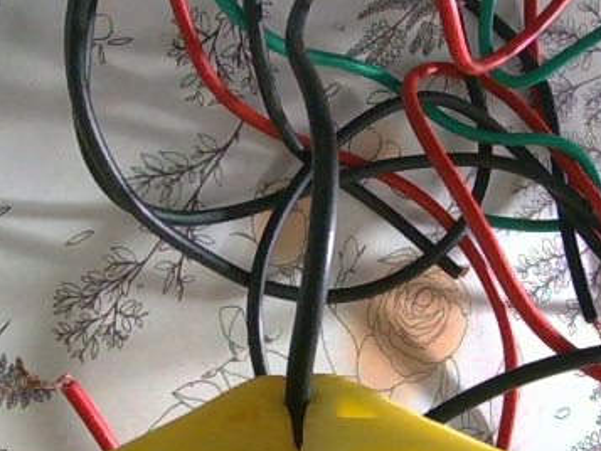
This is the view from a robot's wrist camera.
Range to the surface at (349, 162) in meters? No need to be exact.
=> 0.15 metres.
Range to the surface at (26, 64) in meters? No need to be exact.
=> 0.13 metres.
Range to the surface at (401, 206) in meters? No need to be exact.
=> 0.16 metres.
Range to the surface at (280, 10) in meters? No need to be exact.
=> 0.14 metres.
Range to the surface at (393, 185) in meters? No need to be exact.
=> 0.15 metres.
